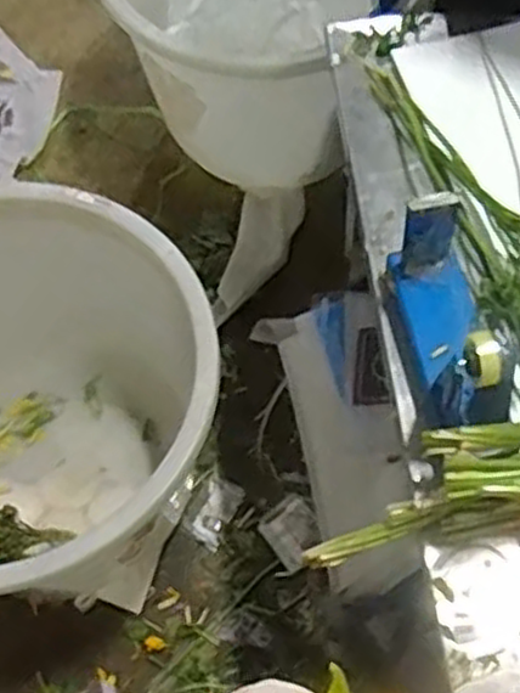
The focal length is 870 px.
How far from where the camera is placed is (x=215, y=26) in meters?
1.973

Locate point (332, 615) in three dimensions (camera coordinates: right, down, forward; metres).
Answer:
(0.123, 0.461, 1.441)

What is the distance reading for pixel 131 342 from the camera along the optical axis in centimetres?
160.8

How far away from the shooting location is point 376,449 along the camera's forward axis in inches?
45.72

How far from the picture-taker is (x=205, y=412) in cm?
109.7

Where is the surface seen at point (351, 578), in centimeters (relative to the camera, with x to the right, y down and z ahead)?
(12.0, 30.3, 110.4)

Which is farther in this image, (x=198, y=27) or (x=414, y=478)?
(x=198, y=27)

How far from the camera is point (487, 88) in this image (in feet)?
2.984

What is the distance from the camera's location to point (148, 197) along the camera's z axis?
74.20 inches

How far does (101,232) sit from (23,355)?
27.9cm

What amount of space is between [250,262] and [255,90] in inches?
11.80

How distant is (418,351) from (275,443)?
0.795 metres

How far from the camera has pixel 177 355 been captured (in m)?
1.606

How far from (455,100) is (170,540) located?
0.884 m

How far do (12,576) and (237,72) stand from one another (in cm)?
96.3

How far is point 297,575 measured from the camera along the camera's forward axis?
56.87 inches

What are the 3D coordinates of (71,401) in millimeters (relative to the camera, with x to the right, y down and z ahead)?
(-347, 105, 1625)

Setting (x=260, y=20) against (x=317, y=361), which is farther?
(x=260, y=20)

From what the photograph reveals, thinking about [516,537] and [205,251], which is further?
[205,251]

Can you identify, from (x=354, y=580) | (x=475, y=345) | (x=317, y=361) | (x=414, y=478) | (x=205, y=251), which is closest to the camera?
(x=475, y=345)

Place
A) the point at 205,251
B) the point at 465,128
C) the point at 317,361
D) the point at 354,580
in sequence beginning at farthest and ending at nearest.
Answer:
the point at 205,251
the point at 317,361
the point at 354,580
the point at 465,128

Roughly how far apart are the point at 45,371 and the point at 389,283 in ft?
3.119

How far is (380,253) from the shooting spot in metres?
0.822
